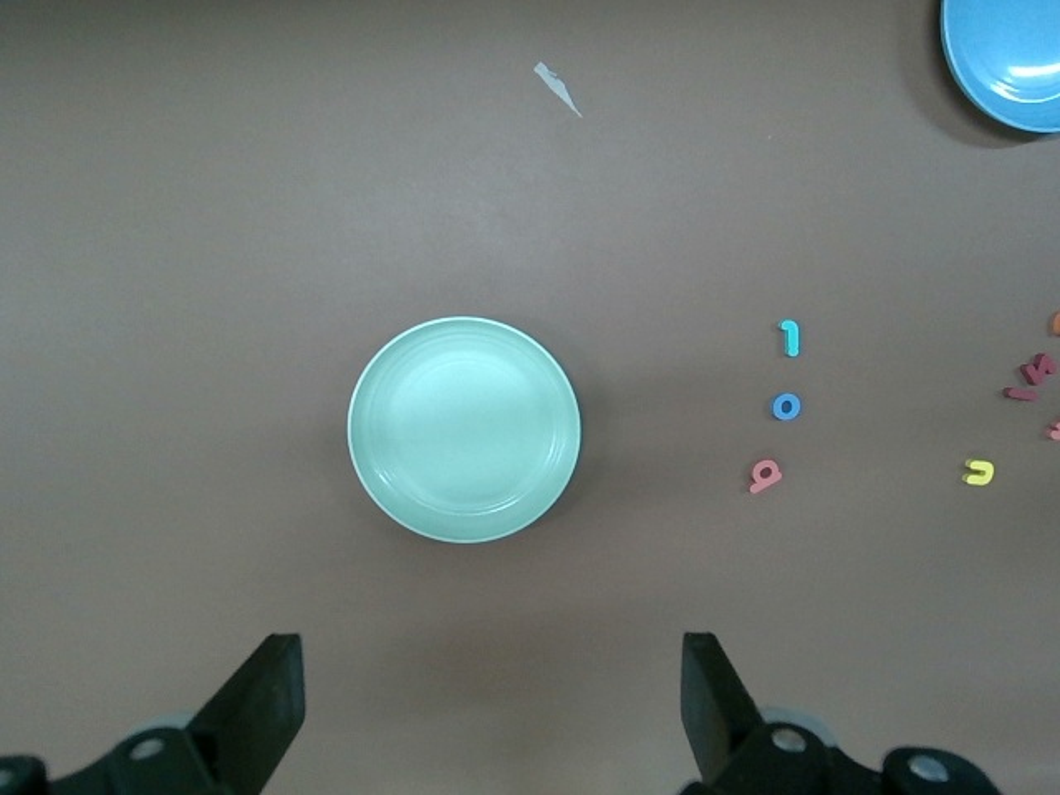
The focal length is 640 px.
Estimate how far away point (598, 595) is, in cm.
60.7
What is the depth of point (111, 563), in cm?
58.3
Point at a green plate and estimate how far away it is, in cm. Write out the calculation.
Position in the image: (466, 423)
Opposite edges: (348, 429), (578, 429)
Size in the image = 578 - 348 = 230 px
Physical size ~ 19.7 cm
Depth = focal length * physical size / size in the image = 640 * 19.7 / 230 = 54.8 cm
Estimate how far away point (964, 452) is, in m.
0.596
